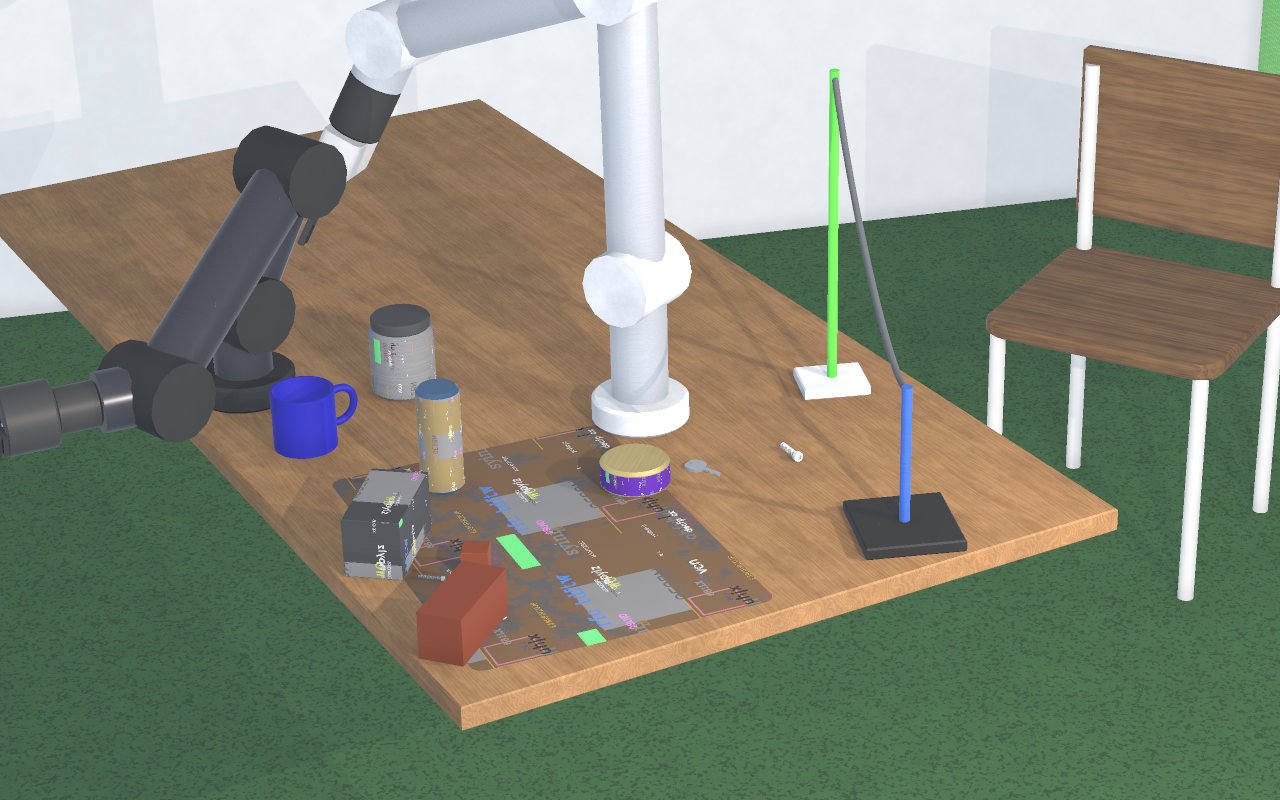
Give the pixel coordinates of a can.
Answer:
[635, 471]

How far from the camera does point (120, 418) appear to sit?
10.852 ft

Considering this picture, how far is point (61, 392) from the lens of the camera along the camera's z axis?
3.293 meters

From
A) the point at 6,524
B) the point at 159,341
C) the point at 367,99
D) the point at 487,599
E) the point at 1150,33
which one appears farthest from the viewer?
the point at 1150,33

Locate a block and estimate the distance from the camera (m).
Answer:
(462, 613), 2.969 m

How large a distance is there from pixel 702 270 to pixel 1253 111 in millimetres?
1436

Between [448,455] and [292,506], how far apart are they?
0.197m

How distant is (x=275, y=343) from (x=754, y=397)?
0.618m

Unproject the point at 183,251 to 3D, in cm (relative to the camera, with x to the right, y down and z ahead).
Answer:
(-66.7, -21.7, 406.0)

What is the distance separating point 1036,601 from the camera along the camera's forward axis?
4.939 m

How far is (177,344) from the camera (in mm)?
3350

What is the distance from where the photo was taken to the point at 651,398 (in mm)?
3476

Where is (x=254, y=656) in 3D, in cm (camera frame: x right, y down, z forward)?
(-67.0, 44.6, 482.6)

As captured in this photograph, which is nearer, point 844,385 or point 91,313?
point 844,385

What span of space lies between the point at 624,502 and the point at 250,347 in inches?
21.77

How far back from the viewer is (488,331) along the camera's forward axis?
3777 millimetres

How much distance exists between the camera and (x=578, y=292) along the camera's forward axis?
12.767 feet

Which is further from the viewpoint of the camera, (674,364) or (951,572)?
(674,364)

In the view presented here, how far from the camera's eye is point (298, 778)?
4.476m
